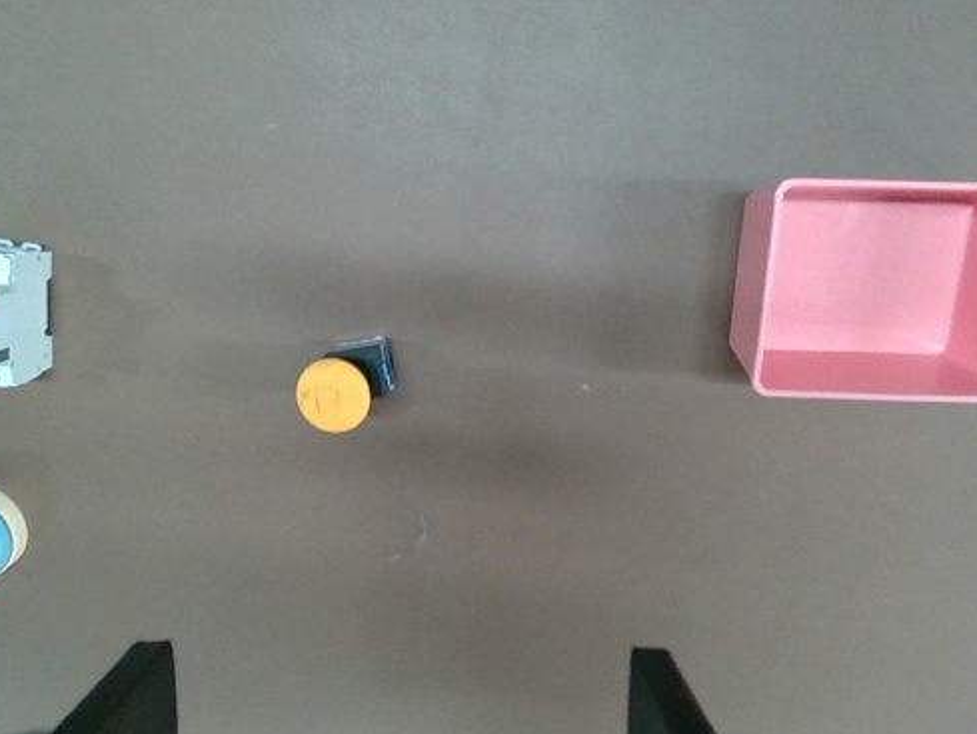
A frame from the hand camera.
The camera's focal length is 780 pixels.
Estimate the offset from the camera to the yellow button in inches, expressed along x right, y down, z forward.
(-2.6, 0.1, 15.7)

